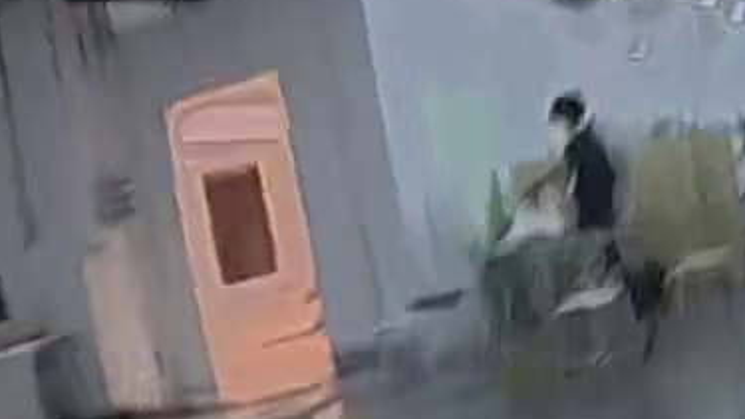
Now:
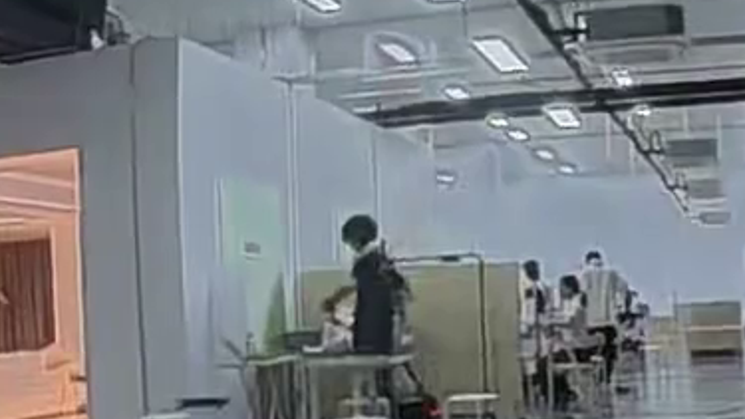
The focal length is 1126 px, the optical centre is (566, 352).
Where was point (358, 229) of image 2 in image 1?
[566, 110]
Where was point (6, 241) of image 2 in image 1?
[218, 176]
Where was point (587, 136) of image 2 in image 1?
out of view
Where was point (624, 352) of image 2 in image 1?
out of view
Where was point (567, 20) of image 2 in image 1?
out of view
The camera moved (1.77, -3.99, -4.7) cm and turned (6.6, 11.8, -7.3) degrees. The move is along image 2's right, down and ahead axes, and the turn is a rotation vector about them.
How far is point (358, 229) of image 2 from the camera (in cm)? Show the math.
Same point in image 1: (566, 110)
Lens distortion: small
Without the rotation = (566, 110) rotated by (-6.6, -11.8, 7.3) degrees = (356, 227)
Disparity in x = 356 - 358 = -2 px, too small to triangulate
Estimated depth ≈ 727.8 cm
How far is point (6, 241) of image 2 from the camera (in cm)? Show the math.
Same point in image 1: (218, 176)
Lens distortion: too large to triangulate
Estimated depth ≈ 735.7 cm
